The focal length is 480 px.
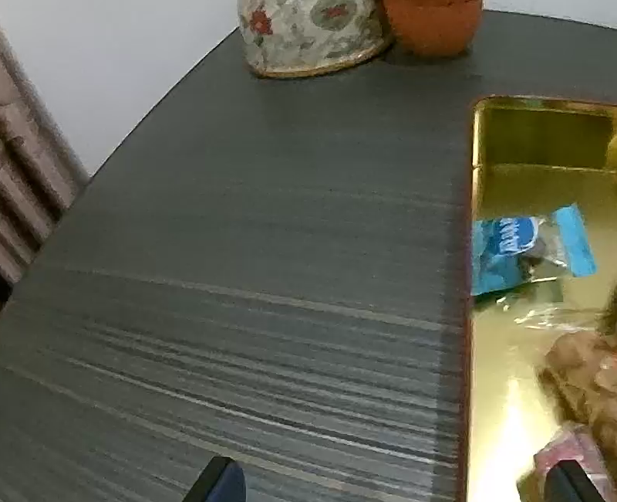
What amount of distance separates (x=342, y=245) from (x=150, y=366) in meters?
0.115

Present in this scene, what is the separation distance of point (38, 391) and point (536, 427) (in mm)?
258

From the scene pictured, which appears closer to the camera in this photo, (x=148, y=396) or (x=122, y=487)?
(x=122, y=487)

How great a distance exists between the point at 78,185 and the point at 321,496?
0.929 metres

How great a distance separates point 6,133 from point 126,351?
744 mm

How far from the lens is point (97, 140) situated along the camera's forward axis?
2.707 feet

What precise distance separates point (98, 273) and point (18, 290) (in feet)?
0.262

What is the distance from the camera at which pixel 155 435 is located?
19.9cm

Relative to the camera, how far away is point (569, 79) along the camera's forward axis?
12.50 inches

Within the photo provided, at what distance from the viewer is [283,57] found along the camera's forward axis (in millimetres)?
375

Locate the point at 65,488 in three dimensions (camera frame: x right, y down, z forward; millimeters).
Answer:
(-126, 107, 191)

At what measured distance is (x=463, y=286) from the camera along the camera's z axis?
0.696 feet

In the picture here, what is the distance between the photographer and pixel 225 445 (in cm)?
18.8

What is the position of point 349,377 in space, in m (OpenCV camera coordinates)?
(0.017, 0.053, 0.195)

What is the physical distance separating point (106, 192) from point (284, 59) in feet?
0.572

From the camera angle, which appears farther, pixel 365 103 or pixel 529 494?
pixel 365 103

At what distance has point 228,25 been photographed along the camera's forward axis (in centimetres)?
55.9

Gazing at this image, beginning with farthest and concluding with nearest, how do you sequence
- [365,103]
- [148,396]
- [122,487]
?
[365,103]
[148,396]
[122,487]

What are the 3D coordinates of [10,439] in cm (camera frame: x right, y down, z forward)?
(-17.6, 9.5, 21.9)

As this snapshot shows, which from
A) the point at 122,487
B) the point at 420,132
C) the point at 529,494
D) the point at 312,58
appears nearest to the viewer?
the point at 529,494

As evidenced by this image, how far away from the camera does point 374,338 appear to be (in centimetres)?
20.4

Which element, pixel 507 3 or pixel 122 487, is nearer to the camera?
pixel 122 487

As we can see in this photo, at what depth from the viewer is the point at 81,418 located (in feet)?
0.707
